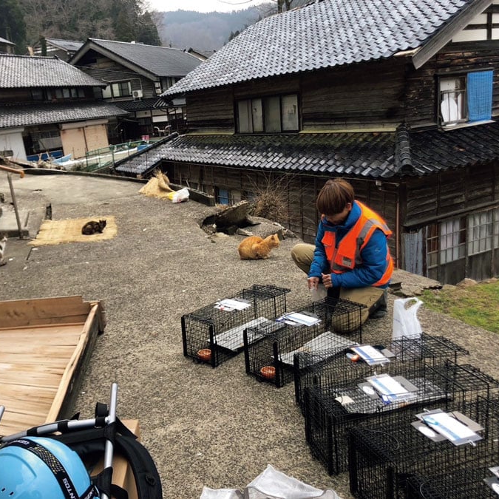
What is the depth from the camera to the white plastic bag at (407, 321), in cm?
362.3
